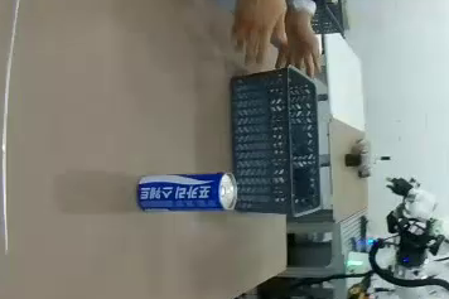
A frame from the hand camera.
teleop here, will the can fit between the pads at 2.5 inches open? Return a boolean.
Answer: true
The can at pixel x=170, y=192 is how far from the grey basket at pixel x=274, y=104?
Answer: 13.6 inches
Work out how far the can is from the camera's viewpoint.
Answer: 23.8 inches
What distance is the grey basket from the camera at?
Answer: 34.1 inches
